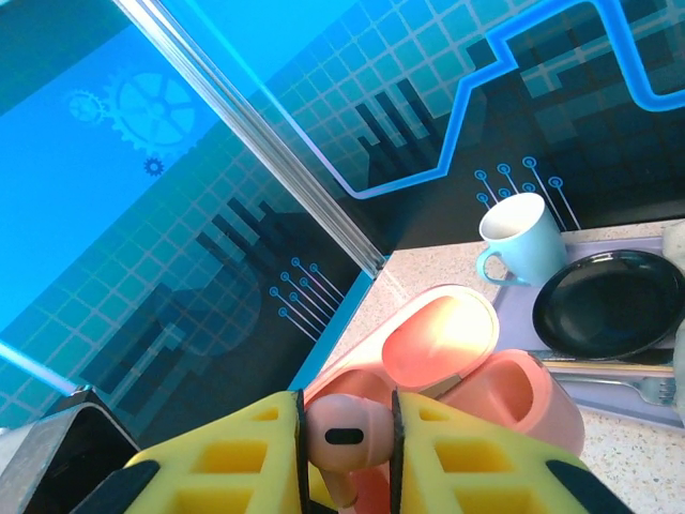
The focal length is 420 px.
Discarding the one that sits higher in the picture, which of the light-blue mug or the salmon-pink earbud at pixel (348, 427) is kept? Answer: The salmon-pink earbud
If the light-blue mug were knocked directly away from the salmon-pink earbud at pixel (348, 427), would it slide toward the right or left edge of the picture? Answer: Right
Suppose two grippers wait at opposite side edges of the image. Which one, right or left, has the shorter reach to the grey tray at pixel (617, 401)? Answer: Right
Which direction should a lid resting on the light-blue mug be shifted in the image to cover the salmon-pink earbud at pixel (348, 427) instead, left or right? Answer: Left
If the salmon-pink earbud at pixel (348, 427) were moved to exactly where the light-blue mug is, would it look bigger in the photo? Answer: No
